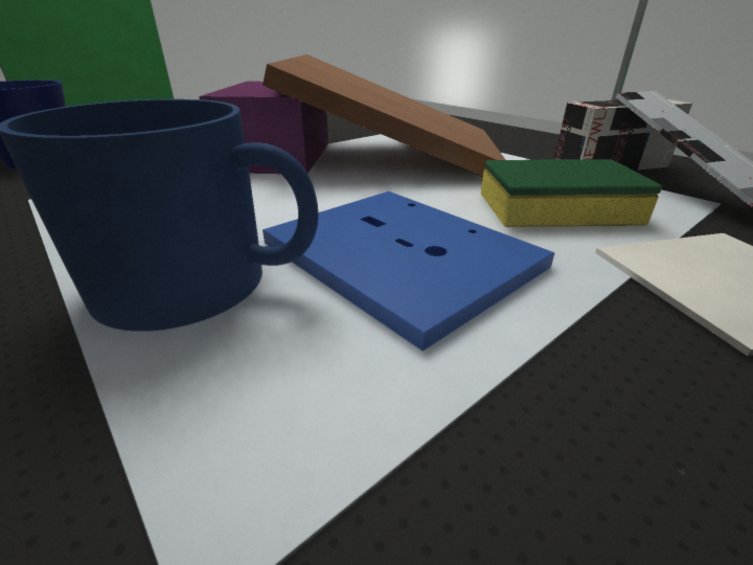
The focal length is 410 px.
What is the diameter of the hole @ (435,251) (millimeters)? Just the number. 13
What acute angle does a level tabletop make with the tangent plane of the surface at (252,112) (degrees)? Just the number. 90
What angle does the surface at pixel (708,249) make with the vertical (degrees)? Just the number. 90
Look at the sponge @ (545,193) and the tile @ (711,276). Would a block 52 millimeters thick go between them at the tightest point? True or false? false
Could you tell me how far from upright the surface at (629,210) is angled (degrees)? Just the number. 0
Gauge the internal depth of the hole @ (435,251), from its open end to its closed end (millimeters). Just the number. 6
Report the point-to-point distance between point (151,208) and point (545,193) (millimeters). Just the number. 244
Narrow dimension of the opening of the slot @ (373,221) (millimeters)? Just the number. 9
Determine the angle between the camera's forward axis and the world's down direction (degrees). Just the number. 58
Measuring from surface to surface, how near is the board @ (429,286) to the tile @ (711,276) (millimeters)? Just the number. 39
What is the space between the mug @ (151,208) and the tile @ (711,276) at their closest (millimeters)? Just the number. 182
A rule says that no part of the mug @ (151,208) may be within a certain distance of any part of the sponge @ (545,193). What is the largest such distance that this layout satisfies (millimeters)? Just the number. 151
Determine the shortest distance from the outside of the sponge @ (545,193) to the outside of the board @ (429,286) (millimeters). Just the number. 29
